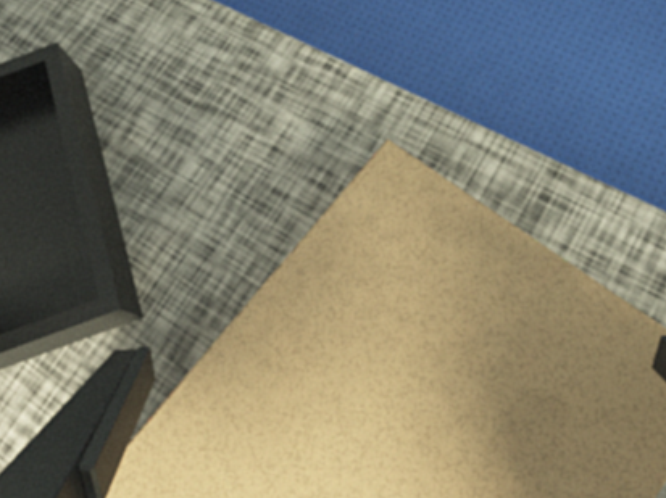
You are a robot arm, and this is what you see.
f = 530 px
Measured against the claw, the tray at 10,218 lies left.
In tool coordinates, the vertical delta from the gripper's pointing axis to the box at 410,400 is 0.8 inches down.
From the hand's current position, the surface at 233,171 is to the left.
When the surface at 605,186 and the surface at 387,287 are compared by distance to the fingertips, the closer is the surface at 387,287.
